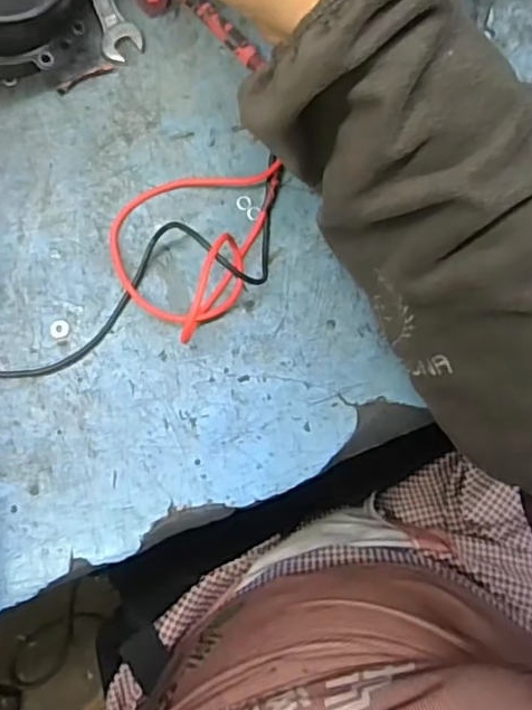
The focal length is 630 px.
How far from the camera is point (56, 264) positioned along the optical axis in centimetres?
31.8

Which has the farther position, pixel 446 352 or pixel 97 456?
pixel 97 456

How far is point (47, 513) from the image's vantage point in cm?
31.8

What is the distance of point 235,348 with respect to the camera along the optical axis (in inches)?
12.86

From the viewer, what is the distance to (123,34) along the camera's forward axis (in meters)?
0.32

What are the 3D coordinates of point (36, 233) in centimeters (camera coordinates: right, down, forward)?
(-12.1, -6.5, 31.8)

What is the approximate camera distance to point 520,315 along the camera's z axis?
0.25 meters

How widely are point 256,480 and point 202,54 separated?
22.7cm

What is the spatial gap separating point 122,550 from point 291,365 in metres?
0.12

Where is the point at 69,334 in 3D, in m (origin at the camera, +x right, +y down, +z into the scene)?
(-0.101, -0.012, 0.318)

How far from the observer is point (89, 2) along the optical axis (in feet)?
1.04

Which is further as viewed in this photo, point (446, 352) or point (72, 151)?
point (72, 151)

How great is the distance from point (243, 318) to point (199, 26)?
16.3 centimetres

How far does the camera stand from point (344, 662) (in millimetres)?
373

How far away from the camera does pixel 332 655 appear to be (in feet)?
1.24

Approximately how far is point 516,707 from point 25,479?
0.24m

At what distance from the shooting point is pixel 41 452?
31.8 cm

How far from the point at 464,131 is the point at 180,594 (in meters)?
0.45

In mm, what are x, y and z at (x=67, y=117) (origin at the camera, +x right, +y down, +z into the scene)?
(-107, -128, 319)

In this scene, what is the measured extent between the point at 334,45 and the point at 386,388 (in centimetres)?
18.6
